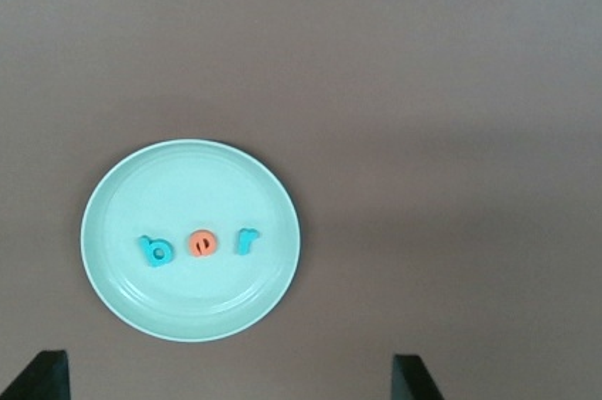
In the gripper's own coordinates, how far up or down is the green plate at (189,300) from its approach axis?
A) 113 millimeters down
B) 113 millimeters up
A
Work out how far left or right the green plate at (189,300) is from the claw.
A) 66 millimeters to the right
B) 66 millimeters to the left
B
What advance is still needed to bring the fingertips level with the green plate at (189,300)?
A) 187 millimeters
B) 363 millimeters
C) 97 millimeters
B
